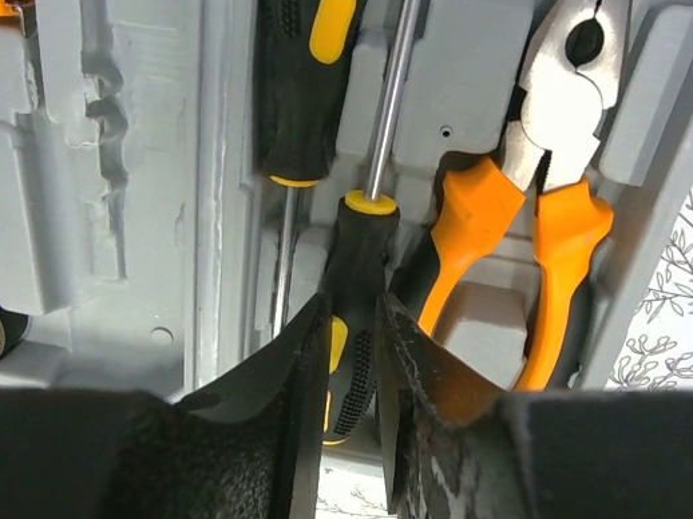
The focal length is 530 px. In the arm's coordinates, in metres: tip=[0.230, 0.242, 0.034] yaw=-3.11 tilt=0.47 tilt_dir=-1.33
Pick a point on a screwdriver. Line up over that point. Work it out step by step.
Screwdriver: at (367, 218)
Where the gripper would land: (355, 292)
Gap right in the picture ≈ 0.003 m
Gap up in the picture ≈ 0.022 m
Picture right, in the arm's axes = (cos(yaw), sin(yaw)) = (cos(-3.11), sin(-3.11)) = (-1.000, -0.032)
Picture up, in the arm's axes = (-sin(yaw), cos(yaw)) = (0.032, -1.000)
Move = gap right × picture right + gap up × picture up = 0.003 × (-1.000, -0.032) + 0.022 × (0.032, -1.000) = (-0.002, -0.022) m
Target = tip + move = (0.230, 0.242) + (-0.002, -0.022) = (0.228, 0.220) m
Length of the move = √((-0.002)² + (-0.022)²) = 0.022 m
Lined up to begin with (within 0.02 m)? 0.022 ≥ 0.02, so no
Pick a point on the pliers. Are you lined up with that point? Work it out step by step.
Pliers: at (569, 78)
Where the gripper would land: (355, 292)
Gap right in the picture ≈ 0.055 m
Gap up in the picture ≈ 0.060 m
Picture right, in the arm's axes = (cos(yaw), sin(yaw)) = (cos(-3.11), sin(-3.11)) = (-1.000, -0.032)
Picture up, in the arm's axes = (-sin(yaw), cos(yaw)) = (0.032, -1.000)
Move = gap right × picture right + gap up × picture up = 0.055 × (-1.000, -0.032) + 0.060 × (0.032, -1.000) = (-0.053, -0.062) m
Target = tip + move = (0.230, 0.242) + (-0.053, -0.062) = (0.177, 0.180) m
Length of the move = √((-0.053)² + (-0.062)²) = 0.082 m
Lined up (within 0.02 m)? 0.082 ≥ 0.02, so no
